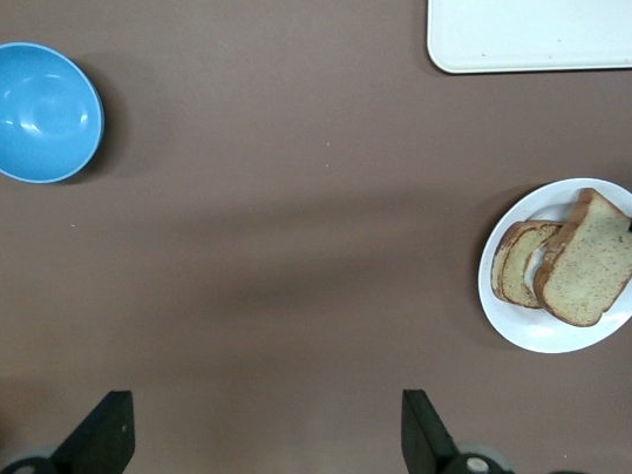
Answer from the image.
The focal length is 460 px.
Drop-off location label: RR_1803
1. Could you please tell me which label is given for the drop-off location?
RR_1803
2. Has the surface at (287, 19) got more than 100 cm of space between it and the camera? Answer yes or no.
no
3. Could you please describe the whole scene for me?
The photo looks down on a plain brownish surface with a blue bowl at the left and a white plate holding slices of bread at the right. Part of a white, tray-like item shows at the top right. Two dark gripper fingers reach in from the bottom edge.
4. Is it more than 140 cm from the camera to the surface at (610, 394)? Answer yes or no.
no
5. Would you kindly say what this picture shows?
It shows a brownish tabletop with a blue bowl, a white plate of sliced bread and part of a white tray-like item, seen from above a gripper.
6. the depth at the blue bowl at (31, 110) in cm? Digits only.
46.7
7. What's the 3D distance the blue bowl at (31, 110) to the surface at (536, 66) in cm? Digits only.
55.9
